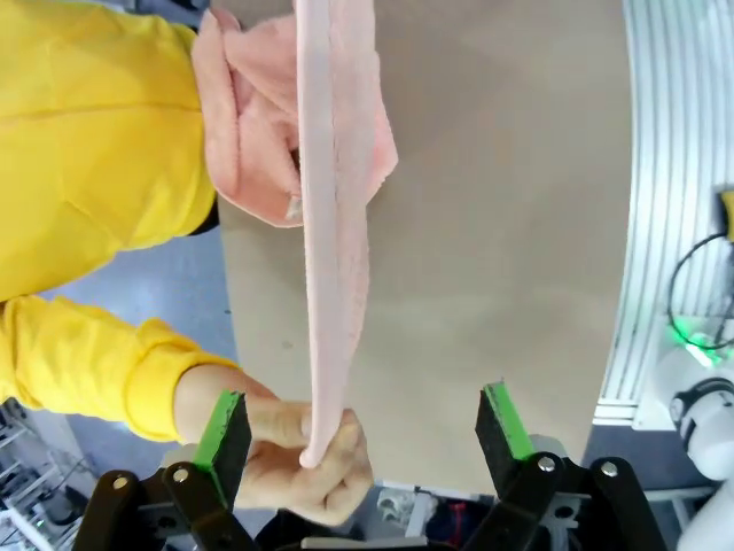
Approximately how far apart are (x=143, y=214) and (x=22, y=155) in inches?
8.67

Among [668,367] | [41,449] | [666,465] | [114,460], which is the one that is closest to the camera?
[668,367]

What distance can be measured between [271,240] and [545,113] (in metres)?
0.426

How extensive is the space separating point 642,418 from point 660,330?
0.185 metres

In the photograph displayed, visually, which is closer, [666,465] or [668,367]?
[668,367]

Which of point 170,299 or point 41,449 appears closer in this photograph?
point 170,299

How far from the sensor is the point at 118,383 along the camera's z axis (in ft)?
0.923

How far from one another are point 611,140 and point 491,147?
0.158 m

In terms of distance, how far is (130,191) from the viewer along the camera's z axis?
1.570 ft

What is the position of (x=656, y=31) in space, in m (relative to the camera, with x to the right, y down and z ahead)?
(0.468, -0.403, 0.463)

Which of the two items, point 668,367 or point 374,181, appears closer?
point 374,181

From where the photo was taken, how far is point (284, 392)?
2.299 feet

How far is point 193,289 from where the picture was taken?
1838mm

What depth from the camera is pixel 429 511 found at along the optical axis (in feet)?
5.666

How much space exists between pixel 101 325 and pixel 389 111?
1.374 ft

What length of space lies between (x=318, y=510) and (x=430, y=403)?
1.384ft

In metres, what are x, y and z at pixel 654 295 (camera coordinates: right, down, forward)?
(0.495, 0.023, 0.597)

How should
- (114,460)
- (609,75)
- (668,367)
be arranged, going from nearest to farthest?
1. (609,75)
2. (668,367)
3. (114,460)

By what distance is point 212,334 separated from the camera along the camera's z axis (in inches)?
74.34

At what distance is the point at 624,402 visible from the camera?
0.669 metres

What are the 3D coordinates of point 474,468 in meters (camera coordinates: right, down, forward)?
(0.182, 0.314, 0.637)

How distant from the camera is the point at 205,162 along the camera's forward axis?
575mm

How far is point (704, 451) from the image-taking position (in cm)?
41.2
